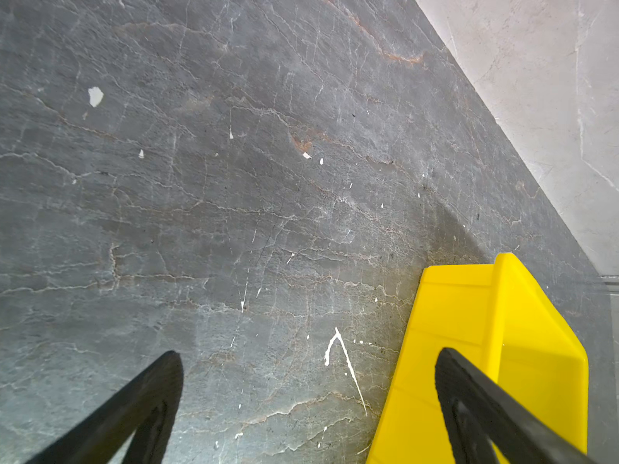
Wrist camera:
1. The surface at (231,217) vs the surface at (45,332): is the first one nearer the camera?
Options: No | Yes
No
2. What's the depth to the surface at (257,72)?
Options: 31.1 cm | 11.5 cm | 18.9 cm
18.9 cm
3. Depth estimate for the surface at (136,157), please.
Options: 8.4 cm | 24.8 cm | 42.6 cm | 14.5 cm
14.5 cm
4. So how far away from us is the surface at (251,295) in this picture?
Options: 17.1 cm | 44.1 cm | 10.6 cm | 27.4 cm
17.1 cm
